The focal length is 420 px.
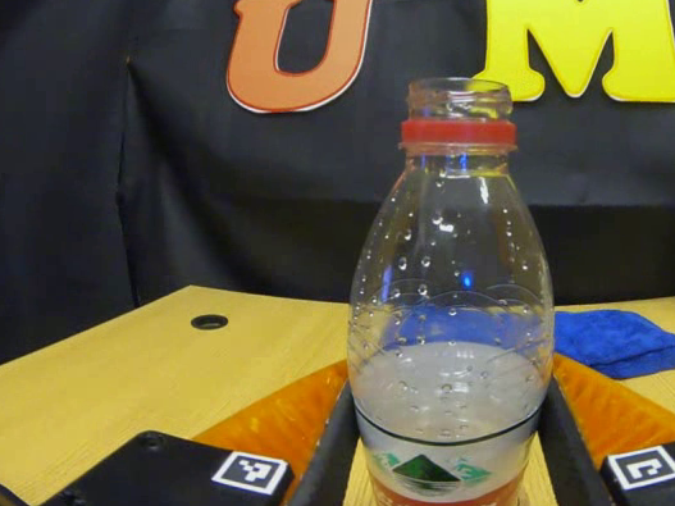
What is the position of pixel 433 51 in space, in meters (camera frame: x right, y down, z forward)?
(0.127, -0.332, 0.518)

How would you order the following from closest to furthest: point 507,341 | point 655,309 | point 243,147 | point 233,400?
point 507,341
point 233,400
point 655,309
point 243,147

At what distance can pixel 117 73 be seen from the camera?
681 mm

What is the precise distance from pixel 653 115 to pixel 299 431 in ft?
1.939

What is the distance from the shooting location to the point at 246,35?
0.628 metres

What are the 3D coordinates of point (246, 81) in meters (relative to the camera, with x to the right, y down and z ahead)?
(-0.172, -0.317, 0.634)

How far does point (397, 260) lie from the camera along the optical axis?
98 mm

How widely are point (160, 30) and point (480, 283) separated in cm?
87.5

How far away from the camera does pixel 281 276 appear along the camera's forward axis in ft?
2.253

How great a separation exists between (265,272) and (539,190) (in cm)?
46.2

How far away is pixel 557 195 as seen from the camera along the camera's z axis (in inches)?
18.98

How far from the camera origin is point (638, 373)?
32.1cm

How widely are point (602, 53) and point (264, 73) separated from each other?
0.537m

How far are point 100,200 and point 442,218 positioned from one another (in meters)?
0.795

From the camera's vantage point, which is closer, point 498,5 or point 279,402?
point 279,402

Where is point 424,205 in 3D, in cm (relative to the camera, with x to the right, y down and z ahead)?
(2.1, -1.3, 9.5)

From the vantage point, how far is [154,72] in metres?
0.682

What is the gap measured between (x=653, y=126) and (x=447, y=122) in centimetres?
53.4

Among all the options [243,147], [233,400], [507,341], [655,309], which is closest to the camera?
[507,341]

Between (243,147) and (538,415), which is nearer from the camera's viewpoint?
(538,415)

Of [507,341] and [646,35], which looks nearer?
[507,341]

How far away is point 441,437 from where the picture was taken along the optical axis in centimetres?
9.7

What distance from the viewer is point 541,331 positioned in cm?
9.6
